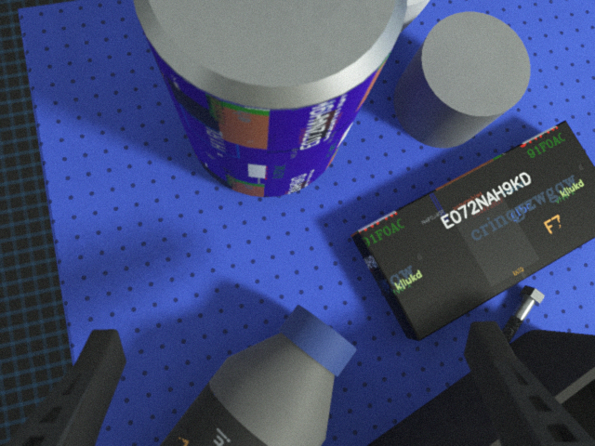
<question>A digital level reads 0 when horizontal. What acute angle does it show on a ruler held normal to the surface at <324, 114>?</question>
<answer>0 deg</answer>
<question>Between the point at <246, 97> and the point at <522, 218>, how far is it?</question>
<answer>6.0 inches</answer>
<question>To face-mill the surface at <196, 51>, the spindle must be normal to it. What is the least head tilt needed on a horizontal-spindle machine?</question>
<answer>90 deg</answer>
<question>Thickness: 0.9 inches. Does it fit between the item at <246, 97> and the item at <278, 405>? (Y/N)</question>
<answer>Y</answer>
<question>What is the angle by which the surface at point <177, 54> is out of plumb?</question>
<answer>45 deg</answer>
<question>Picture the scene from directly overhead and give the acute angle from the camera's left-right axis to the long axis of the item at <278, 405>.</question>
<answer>52 deg</answer>
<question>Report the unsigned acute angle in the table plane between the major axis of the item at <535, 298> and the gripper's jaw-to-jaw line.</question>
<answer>51 deg</answer>
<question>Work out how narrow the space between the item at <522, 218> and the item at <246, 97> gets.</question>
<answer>1.2 inches</answer>
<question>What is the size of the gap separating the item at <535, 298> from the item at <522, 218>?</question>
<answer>0.2 inches</answer>
